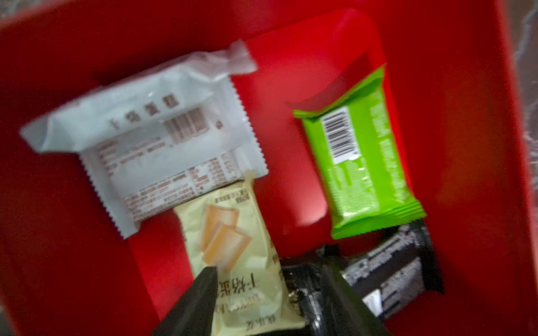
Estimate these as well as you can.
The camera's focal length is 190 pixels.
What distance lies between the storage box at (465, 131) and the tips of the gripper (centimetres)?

The gap between the jaw tips and the storage box at (465, 131) is about 10.6 centimetres.

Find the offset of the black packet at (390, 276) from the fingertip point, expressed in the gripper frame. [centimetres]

To land the fingertips on the black packet at (390, 276), translate the gripper 6.9 centimetres right, 1.1 centimetres down and 0.6 centimetres forward.

